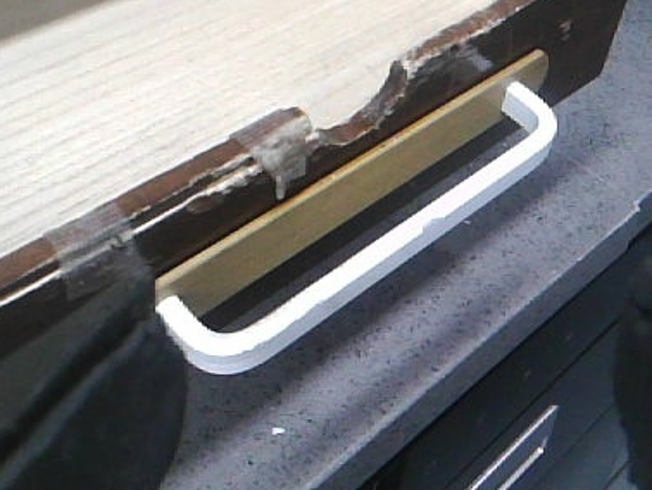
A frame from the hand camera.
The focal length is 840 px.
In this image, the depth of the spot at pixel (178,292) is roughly 10 inches.
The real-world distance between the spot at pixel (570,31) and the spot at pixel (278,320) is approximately 7 inches.
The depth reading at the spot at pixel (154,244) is 10 inches.
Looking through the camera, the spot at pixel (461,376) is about 17 inches away.
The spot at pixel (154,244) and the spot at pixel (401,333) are 8 inches apart.
